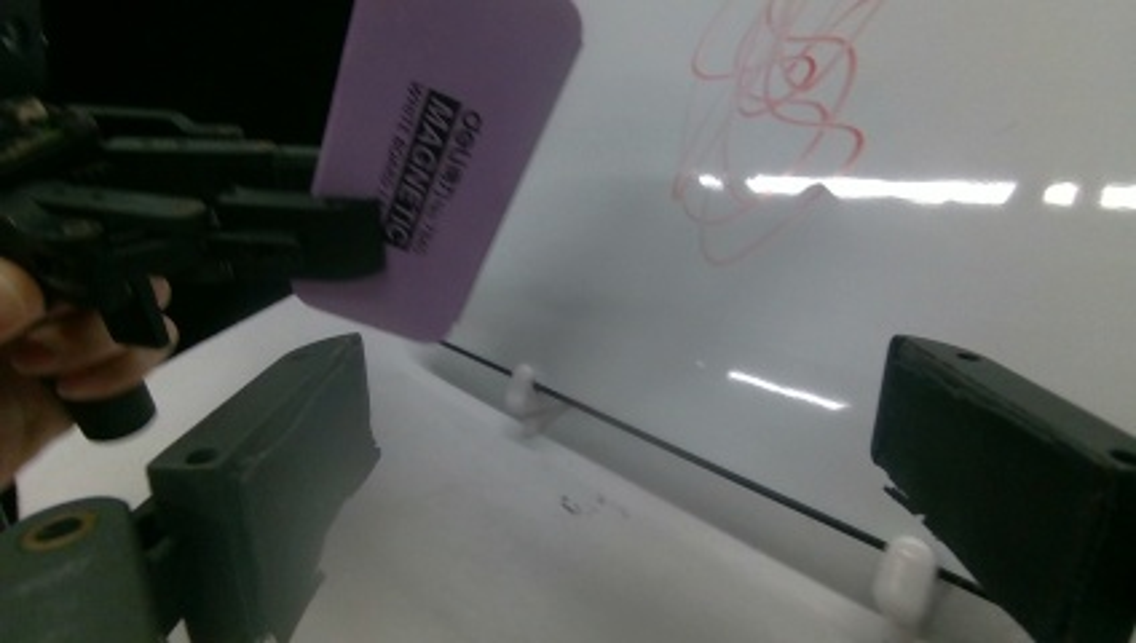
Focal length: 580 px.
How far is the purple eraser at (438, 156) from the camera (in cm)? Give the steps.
Actual span ~ 5.1 cm
Edges: (327, 129), (519, 177)
Apparent span = sqrt((519 - 327)**2 + (177 - 129)**2) = 198 px
Distance from the camera = focal length * actual span / apparent span = 580 * 5.1 / 198 = 14.9 cm
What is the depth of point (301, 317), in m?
0.47
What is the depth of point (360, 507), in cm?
27.5
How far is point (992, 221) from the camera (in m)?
0.16
